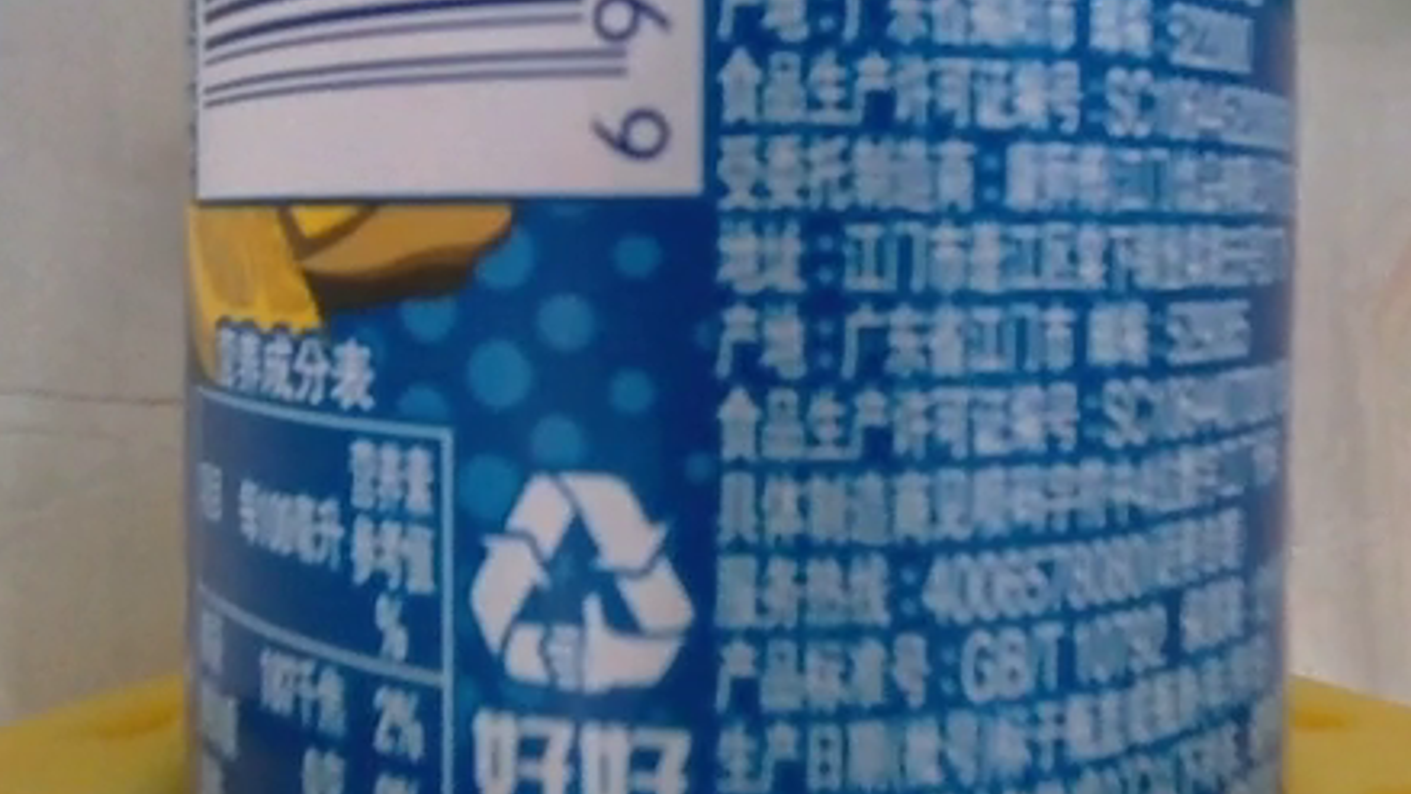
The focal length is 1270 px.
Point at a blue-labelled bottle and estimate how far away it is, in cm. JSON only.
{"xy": [740, 236], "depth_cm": 4.9}
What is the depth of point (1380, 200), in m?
0.12
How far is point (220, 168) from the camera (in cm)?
6.0
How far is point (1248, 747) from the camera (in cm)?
6.0
